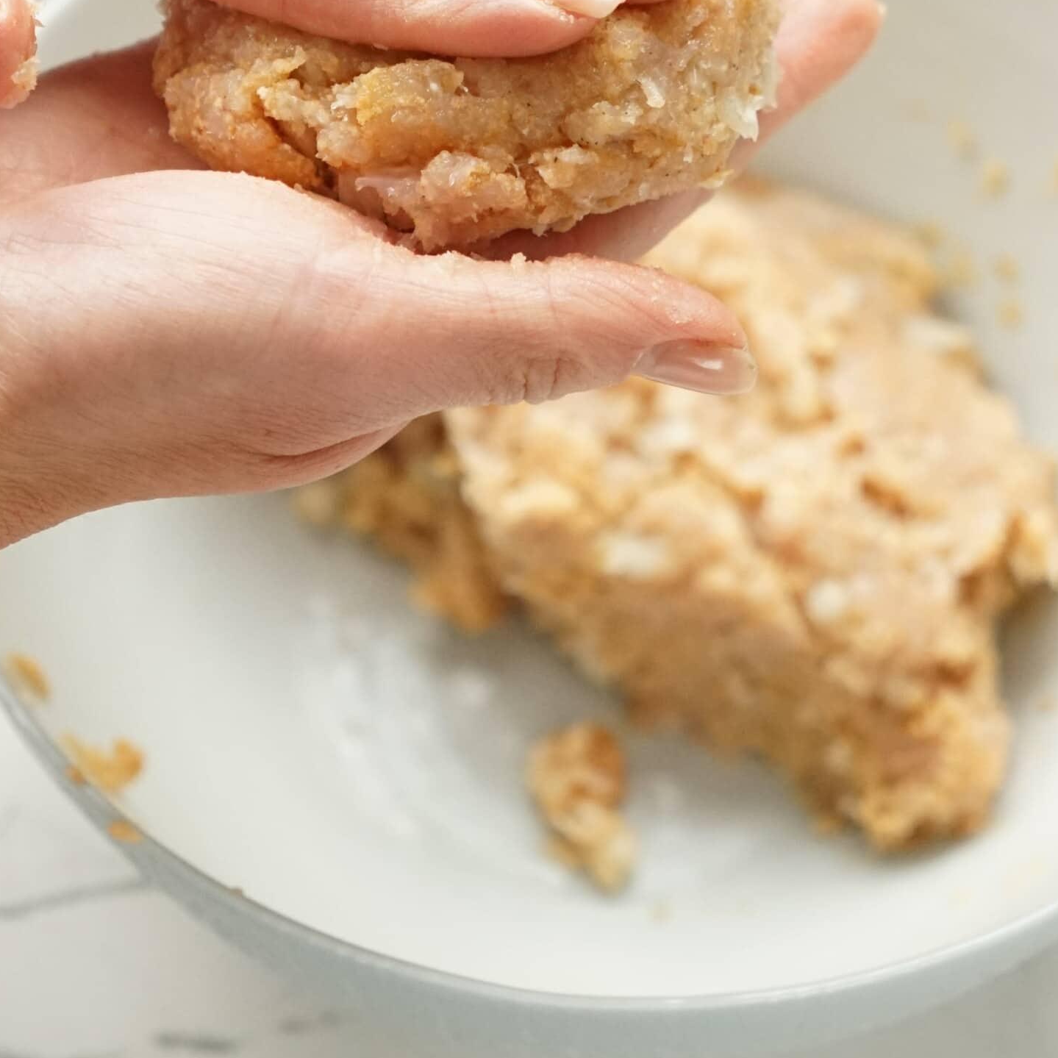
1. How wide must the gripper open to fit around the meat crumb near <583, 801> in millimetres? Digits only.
15
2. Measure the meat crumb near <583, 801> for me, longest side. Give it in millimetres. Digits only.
29
